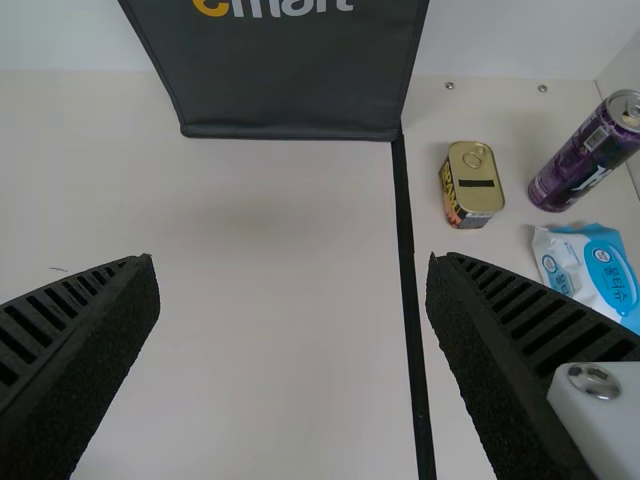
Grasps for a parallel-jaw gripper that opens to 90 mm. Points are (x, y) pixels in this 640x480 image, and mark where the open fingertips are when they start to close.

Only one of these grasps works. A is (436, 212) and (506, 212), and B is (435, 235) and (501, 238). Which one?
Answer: A

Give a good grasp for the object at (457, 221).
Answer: [[436, 212], [506, 210]]

